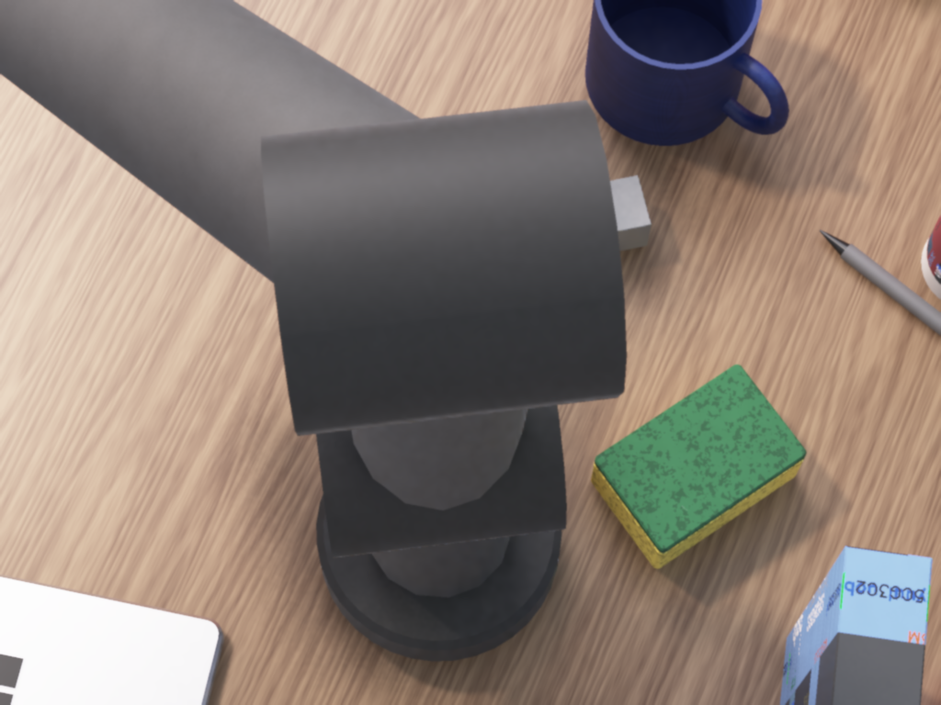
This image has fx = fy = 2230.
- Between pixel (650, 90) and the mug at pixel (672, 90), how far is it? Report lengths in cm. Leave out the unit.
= 1.2
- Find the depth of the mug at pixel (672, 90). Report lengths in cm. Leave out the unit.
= 119.1
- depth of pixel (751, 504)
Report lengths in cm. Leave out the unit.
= 117.8
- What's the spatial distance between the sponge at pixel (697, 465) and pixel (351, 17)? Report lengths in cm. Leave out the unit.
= 33.9
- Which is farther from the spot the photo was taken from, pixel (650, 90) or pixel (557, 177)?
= pixel (650, 90)
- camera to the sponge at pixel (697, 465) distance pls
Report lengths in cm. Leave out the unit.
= 115.1
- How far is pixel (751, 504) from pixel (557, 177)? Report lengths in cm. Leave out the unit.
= 53.4
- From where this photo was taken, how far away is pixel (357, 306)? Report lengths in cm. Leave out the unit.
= 66.8
